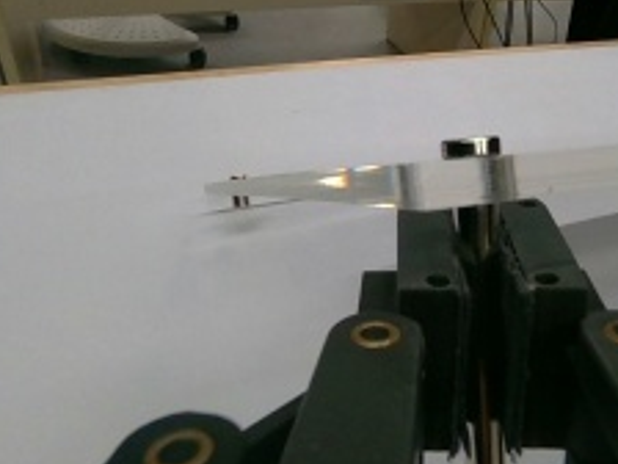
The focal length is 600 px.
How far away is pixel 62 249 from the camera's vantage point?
280mm

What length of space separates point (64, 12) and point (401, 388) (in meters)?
1.419

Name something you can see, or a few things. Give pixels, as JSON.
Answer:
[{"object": "thin metal post", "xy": [489, 236]}]

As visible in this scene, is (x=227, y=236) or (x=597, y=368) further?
(x=227, y=236)

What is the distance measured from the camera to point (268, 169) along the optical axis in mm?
333

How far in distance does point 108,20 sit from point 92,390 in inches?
72.17

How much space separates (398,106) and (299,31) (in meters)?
1.816

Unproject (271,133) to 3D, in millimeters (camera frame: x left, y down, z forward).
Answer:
(21, -59, 364)

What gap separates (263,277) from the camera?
0.265 meters

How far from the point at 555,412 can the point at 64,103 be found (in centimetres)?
37.3

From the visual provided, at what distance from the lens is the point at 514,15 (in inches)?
67.29

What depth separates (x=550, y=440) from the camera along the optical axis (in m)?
0.080

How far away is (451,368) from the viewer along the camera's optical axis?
0.080 metres

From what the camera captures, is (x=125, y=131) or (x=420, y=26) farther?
(x=420, y=26)

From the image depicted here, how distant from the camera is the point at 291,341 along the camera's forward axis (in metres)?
0.237

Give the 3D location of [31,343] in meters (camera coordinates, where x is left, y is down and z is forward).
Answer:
(0.099, 0.040, 0.238)

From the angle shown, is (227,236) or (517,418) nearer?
(517,418)

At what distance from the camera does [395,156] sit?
0.346 m
